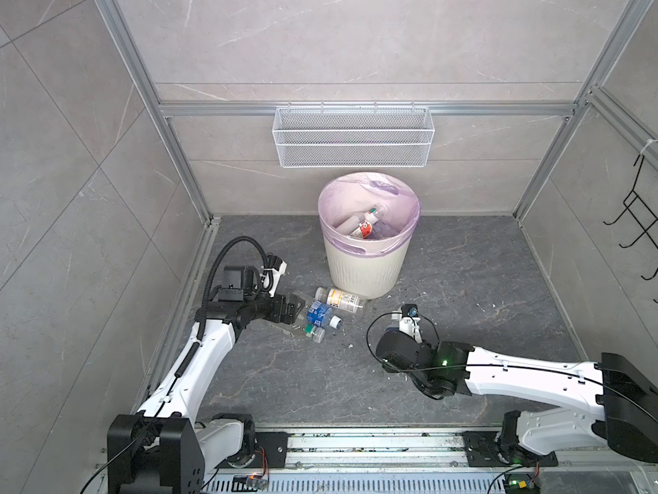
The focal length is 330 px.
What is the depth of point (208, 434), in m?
0.546
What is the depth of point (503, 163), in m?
1.105
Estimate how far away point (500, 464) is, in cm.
73.2
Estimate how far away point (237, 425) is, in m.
0.633
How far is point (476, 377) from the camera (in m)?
0.518
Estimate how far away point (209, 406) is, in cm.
81.8
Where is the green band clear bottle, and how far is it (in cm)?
(318, 334), 88.6 cm
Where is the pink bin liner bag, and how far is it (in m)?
(360, 213), 0.979 m
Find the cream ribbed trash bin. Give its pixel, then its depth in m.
(378, 277), 0.900 m
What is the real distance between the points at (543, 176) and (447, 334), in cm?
63.3
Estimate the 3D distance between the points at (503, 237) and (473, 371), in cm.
77.2
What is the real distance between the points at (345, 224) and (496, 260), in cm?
53.9
